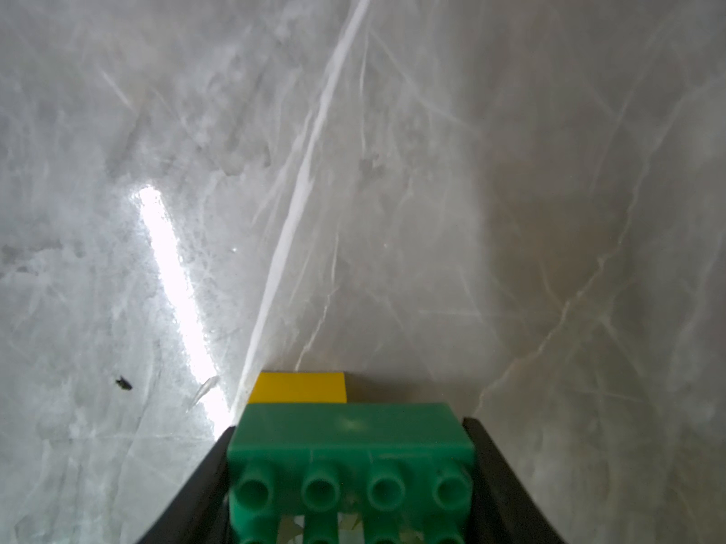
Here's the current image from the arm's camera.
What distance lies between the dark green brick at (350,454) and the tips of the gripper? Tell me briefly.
The dark green brick at (350,454) is 2.4 cm away.

